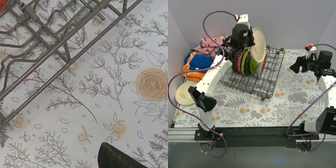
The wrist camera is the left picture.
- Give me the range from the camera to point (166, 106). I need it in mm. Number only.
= 387
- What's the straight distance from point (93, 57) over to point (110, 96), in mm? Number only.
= 53
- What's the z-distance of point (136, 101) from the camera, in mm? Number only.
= 390
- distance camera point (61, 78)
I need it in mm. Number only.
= 403
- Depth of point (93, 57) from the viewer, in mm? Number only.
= 410
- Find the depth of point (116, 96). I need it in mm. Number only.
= 393
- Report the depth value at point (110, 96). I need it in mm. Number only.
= 393
